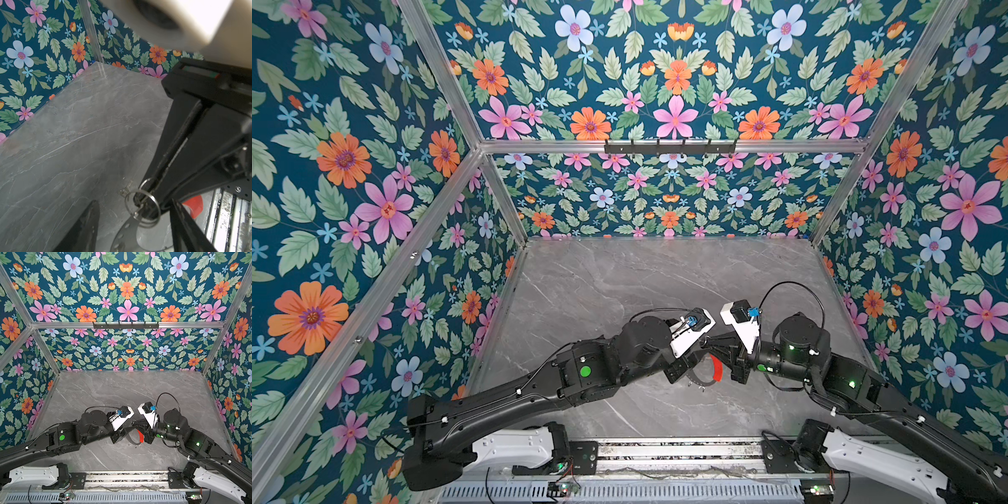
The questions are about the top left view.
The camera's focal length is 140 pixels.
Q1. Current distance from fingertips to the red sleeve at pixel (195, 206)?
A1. 120 mm

